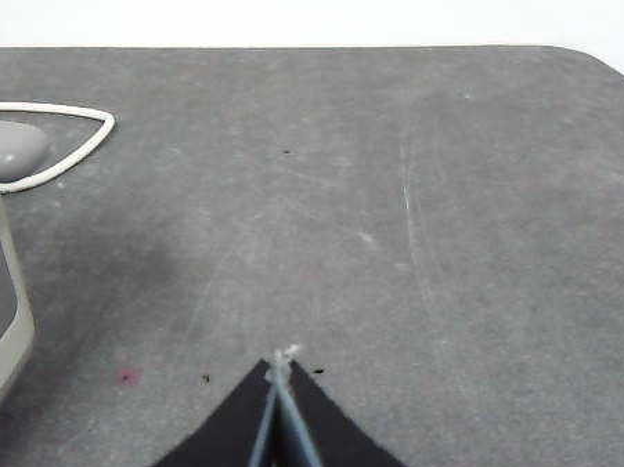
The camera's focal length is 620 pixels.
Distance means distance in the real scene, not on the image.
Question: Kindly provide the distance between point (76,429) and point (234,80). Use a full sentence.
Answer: The distance from point (76,429) to point (234,80) is 43.2 cm.

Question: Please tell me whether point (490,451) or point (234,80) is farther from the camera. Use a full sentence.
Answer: Between point (490,451) and point (234,80), the one lying at greater depth is point (234,80).

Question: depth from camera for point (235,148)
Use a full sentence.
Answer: From the viewpoint of this photo, point (235,148) is 49.0 cm away.

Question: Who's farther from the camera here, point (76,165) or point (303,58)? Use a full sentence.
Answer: Seen from the camera, of point (76,165) and point (303,58) the further one is point (303,58).

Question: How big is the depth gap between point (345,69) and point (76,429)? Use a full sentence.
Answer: The depth of point (345,69) exceeds that of point (76,429) by 40.5 cm.

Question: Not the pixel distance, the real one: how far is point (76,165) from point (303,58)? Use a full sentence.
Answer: Between point (76,165) and point (303,58), the distance is 31.8 cm.

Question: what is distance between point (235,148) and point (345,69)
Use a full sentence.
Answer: The vector from point (235,148) to point (345,69) has a length of 22.2 cm.

